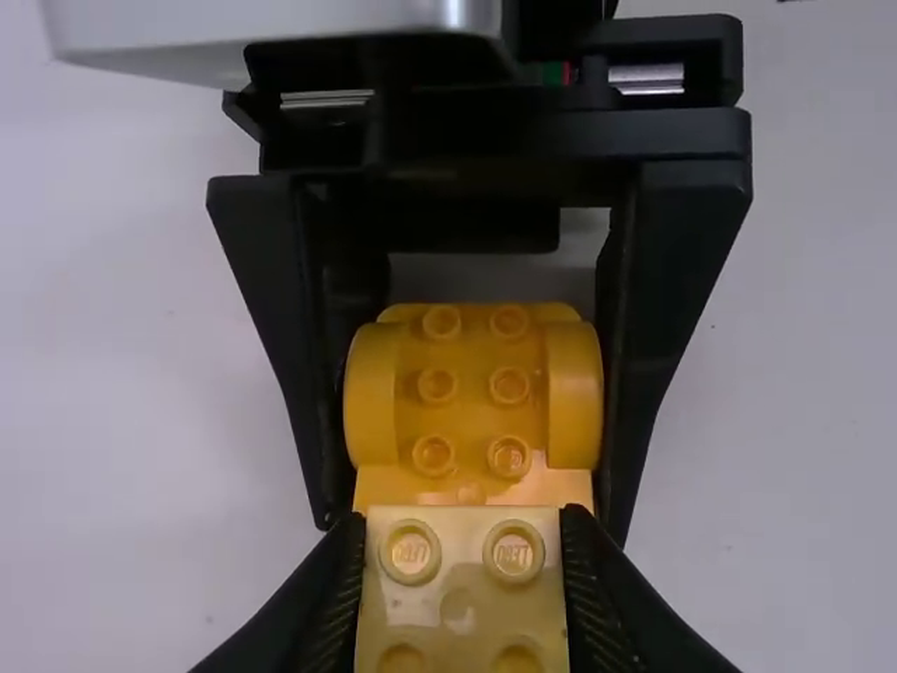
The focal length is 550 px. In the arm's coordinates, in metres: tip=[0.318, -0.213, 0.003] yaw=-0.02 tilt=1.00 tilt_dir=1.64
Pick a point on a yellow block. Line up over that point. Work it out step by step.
Yellow block: pixel (463, 595)
Where the gripper would land: (463, 540)
Offset right in the image: about 0.000 m
Offset up in the image: about -0.009 m
Image right, in the arm's axes = (cos(yaw), sin(yaw)) = (cos(-0.02), sin(-0.02)) = (1.000, -0.020)
Image up, in the arm's axes = (-sin(yaw), cos(yaw)) = (0.020, 1.000)
Move = offset right * image right + offset up * image up = 0.000 * (1.000, -0.020) + (-0.009) * (0.020, 1.000) = (0.000, -0.009) m
Goal = tip + move = (0.318, -0.213) + (0.000, -0.009) = (0.318, -0.222) m
Length of the move = sqrt(0.000^2 + (-0.009)^2) = 0.009 m
Lined up to begin with (within 0.02 m)? 0.009 < 0.02, so yes
